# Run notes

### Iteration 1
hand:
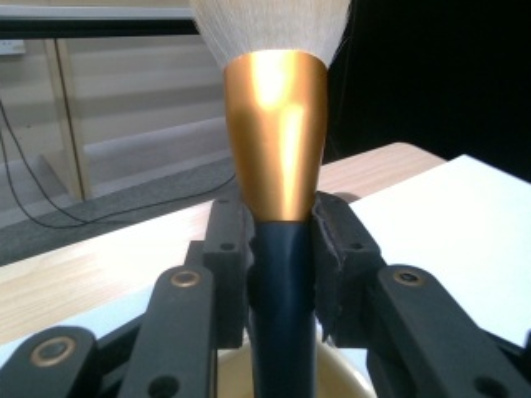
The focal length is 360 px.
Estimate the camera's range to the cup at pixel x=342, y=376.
124 mm

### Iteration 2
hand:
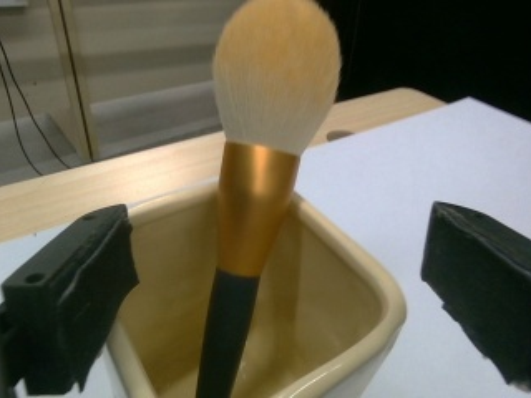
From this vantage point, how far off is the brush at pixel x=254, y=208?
123 mm
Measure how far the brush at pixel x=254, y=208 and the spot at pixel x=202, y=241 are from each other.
34 mm

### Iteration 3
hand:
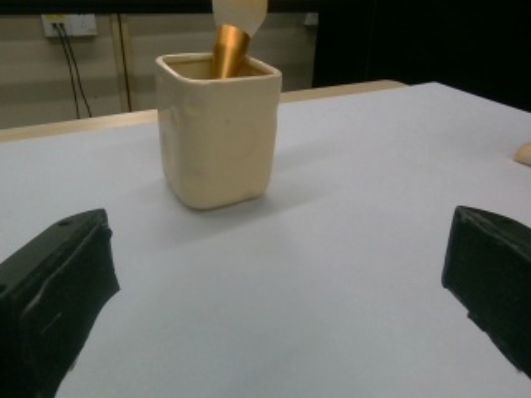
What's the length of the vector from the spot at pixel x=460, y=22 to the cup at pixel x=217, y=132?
1223 mm
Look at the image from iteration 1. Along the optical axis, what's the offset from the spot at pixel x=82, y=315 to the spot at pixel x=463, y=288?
80 mm

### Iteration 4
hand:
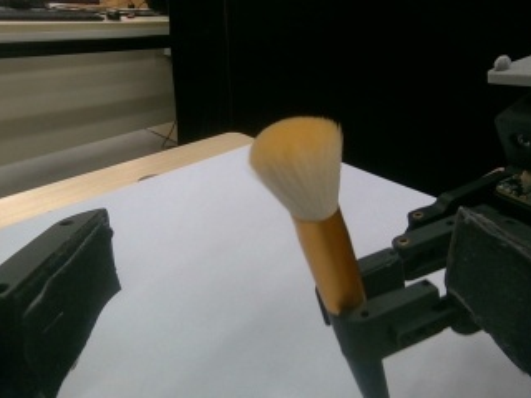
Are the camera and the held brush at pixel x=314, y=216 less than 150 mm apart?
Yes
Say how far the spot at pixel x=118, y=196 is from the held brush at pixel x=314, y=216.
372 mm
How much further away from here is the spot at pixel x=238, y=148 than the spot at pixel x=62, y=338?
585 mm
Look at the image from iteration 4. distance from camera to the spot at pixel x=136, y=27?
1455 mm
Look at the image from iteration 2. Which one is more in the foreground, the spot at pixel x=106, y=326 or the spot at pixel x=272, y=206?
The spot at pixel x=106, y=326

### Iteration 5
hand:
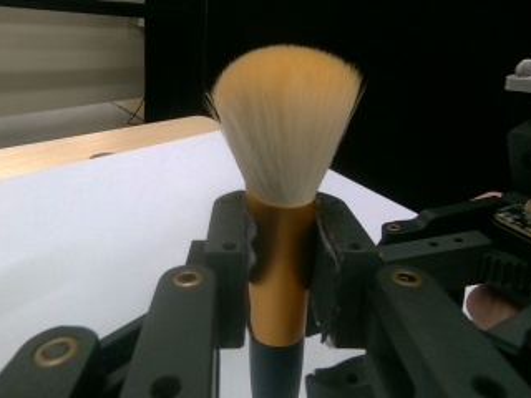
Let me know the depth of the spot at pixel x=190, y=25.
1291 mm
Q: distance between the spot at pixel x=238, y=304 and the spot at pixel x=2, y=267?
269 mm
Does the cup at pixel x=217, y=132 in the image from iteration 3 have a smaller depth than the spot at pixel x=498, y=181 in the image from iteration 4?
No
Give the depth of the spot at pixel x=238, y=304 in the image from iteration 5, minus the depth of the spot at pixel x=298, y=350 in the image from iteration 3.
-122 mm
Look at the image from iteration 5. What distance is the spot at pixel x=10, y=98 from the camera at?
1311 mm
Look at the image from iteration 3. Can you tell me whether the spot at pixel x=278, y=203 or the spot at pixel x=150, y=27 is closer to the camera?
The spot at pixel x=278, y=203
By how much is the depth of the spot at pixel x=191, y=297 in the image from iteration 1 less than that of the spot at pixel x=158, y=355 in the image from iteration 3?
124 mm
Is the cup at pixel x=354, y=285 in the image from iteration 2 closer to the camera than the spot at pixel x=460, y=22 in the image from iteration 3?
Yes
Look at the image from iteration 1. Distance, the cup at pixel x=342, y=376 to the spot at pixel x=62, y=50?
1301 mm
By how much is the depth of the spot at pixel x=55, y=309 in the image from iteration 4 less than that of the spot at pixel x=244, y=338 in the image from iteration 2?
60 mm
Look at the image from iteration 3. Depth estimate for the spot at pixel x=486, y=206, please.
347 mm
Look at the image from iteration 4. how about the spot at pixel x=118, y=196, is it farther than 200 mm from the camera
Yes
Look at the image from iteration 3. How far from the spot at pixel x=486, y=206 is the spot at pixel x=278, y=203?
197 mm
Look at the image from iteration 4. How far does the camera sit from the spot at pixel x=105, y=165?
1765 mm
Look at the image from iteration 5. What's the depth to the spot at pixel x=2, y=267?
261 mm
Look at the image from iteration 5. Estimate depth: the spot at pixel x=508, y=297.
146 mm
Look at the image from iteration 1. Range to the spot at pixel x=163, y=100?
1437 mm
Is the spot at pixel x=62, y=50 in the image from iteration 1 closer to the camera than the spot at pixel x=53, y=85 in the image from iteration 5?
Yes
